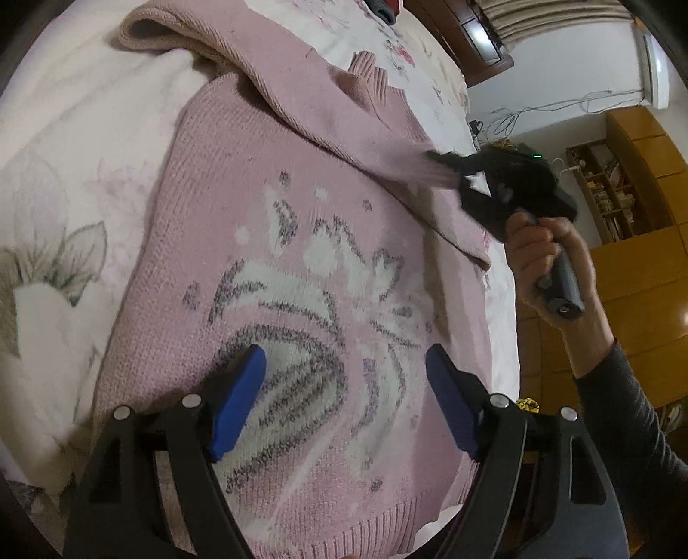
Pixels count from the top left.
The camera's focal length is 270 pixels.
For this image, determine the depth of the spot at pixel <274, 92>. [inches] roughly 5.8 inches
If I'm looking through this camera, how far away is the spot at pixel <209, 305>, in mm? roughly 101 millimeters
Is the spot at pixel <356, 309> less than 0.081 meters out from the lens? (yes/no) no
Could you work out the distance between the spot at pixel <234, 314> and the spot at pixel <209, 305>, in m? roughly 0.013 meters
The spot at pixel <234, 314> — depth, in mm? roughly 110 millimeters
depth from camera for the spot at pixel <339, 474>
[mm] roughly 128 millimeters
